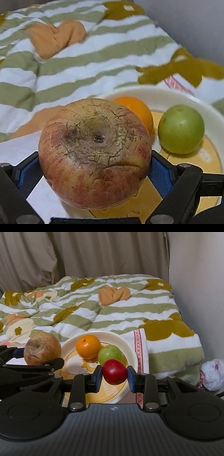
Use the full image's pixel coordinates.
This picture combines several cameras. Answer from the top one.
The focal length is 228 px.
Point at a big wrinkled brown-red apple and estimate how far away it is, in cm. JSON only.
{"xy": [95, 153], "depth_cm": 11.4}
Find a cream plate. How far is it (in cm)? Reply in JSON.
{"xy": [214, 114], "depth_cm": 24.4}
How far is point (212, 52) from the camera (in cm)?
78.4
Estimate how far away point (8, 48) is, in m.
0.75
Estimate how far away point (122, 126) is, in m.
0.13
